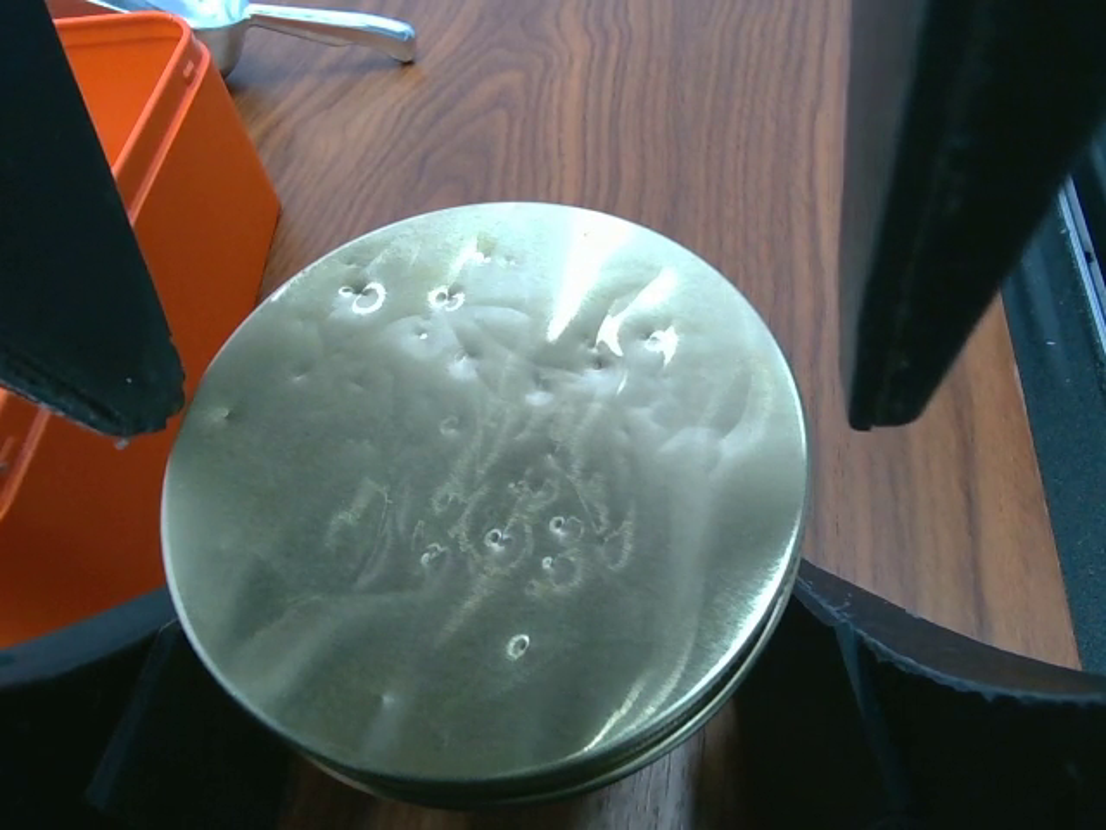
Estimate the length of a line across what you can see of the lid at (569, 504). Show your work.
Actual span ≈ 7.8 cm
Endpoints: (163, 504), (804, 504)
Apparent span = 804 - 163 = 641 px
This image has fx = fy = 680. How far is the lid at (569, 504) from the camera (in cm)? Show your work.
Depth = focal length * actual span / apparent span = 680 * 7.8 / 641 = 8.3 cm
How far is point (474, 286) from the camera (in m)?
0.097
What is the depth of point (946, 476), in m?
0.161
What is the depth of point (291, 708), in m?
0.070
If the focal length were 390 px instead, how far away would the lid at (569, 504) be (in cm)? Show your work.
Depth = focal length * actual span / apparent span = 390 * 7.8 / 641 = 4.7 cm
